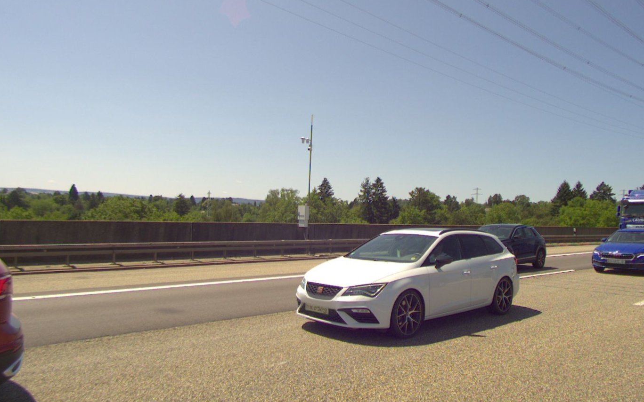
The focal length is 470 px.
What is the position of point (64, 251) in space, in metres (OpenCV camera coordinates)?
(-7.50, 1.42, 13.42)

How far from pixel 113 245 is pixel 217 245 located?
143 inches

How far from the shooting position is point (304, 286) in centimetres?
665

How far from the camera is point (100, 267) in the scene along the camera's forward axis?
13671 millimetres

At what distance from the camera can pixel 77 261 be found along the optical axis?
14.7 metres

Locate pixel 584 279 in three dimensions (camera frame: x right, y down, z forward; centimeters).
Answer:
(715, 209, 1283)

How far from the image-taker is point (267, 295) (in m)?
9.34

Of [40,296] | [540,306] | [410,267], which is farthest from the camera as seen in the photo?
[40,296]

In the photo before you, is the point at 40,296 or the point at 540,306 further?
the point at 40,296

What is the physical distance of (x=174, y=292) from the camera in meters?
9.63

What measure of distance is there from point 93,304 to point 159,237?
28.4 feet

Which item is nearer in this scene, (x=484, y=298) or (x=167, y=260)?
(x=484, y=298)

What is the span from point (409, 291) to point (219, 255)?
42.7 ft

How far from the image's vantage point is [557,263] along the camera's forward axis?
18422 mm

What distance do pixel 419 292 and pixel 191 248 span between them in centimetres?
1137

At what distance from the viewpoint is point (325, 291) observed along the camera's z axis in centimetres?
639

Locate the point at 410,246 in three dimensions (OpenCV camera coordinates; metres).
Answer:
(1.52, 0.75, 8.07)

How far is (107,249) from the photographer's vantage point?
1416 centimetres

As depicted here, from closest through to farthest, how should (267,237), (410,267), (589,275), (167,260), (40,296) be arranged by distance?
(410,267), (40,296), (589,275), (167,260), (267,237)

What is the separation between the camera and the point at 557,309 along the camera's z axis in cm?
837

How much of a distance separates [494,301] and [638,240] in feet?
35.9

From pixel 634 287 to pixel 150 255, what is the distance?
14470 millimetres

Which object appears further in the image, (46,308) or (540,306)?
(540,306)
